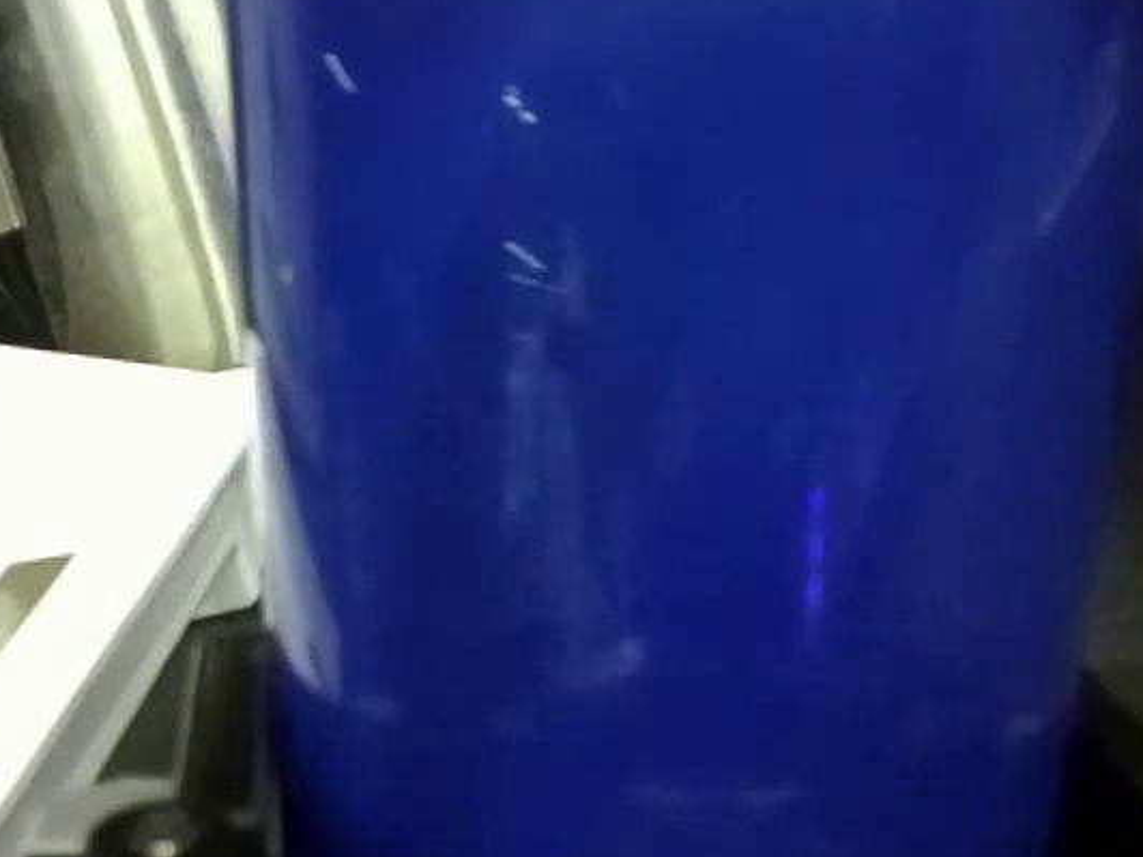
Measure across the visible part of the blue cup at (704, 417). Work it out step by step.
Real size ≈ 6.3 cm
Opposite edges: (263, 417), (1116, 417)
Size in the image = 1116 − 263 = 853 px
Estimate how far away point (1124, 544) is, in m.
0.290
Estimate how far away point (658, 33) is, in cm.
9.6
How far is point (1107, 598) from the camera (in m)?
0.278
